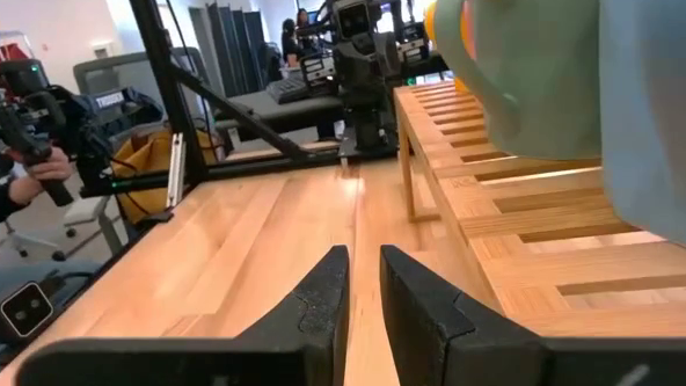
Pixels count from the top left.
I'm trying to figure out if pixel x=46, y=22 or pixel x=369, y=136 is closer to the camera. Which? Format: JSON
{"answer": "pixel x=369, y=136"}

What's the depth of pixel x=86, y=36 in this frame in feet? Format: JSON
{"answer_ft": 14.6}

How much further away from here is pixel x=24, y=36 than pixel x=533, y=125 in feet? Format: JSON
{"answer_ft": 13.4}

Give the 3D distance separating pixel x=86, y=36 and pixel x=24, y=36. Report lengths in feet. Format: JSON
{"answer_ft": 2.1}

Say the depth of pixel x=72, y=36. Report lengths in feet. Format: JSON
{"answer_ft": 14.4}

